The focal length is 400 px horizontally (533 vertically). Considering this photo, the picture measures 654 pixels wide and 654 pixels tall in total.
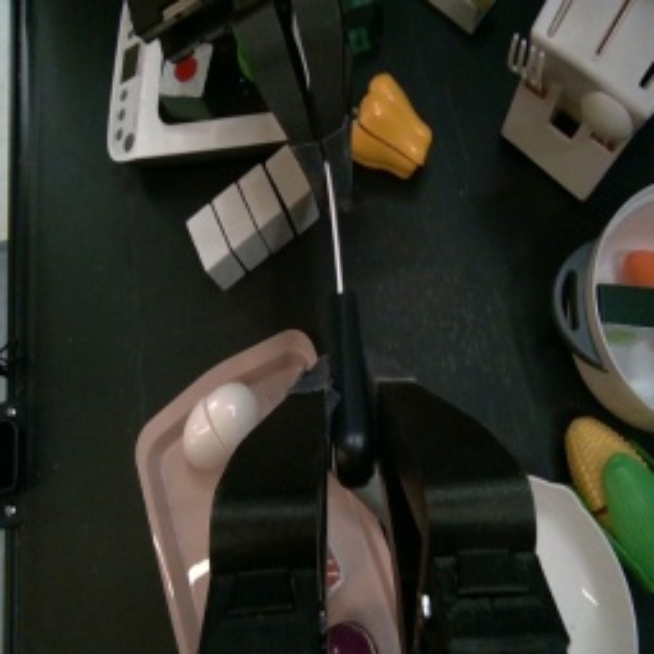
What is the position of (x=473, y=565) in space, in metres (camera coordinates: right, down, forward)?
(0.026, 0.032, 0.071)

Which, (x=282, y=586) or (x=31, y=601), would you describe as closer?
(x=282, y=586)

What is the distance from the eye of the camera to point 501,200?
30.1 centimetres

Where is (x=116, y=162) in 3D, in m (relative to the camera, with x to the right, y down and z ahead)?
(-0.190, -0.109, 0.356)

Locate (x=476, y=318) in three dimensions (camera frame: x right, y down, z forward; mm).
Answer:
(105, -4, 285)

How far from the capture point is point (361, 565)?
25.8 centimetres

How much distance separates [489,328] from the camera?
282mm

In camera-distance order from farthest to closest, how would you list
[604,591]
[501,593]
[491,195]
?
[491,195] > [604,591] > [501,593]

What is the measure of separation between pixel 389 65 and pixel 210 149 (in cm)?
15.7

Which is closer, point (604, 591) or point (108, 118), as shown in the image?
point (604, 591)

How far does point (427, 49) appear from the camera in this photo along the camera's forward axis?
13.10 inches

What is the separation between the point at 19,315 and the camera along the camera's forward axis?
0.333 meters

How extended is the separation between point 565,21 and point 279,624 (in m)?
0.247

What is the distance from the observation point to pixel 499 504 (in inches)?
2.83

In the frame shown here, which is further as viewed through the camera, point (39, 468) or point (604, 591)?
point (39, 468)

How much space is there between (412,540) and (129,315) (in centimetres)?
28.6

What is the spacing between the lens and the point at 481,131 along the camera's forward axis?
31.3 centimetres

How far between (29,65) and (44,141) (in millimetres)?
77

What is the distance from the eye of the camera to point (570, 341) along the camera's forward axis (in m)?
0.238

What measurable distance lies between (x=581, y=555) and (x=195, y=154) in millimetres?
335

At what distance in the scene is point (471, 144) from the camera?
0.312 m

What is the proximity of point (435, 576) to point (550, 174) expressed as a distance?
11.65 inches

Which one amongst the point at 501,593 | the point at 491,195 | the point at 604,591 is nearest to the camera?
the point at 501,593
